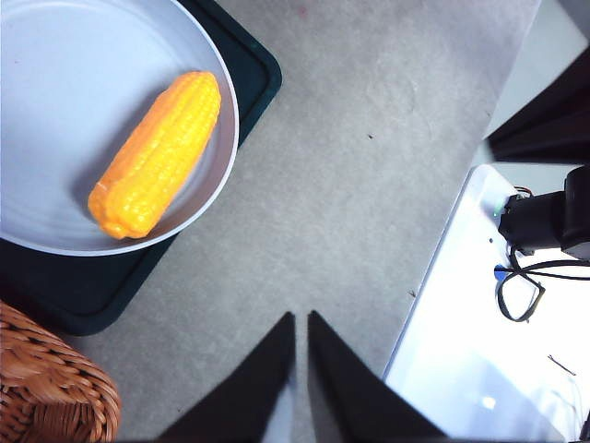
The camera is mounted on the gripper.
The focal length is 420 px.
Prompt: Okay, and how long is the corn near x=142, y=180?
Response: 13.7 centimetres.

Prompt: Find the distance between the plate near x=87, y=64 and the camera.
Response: 30.1 centimetres.

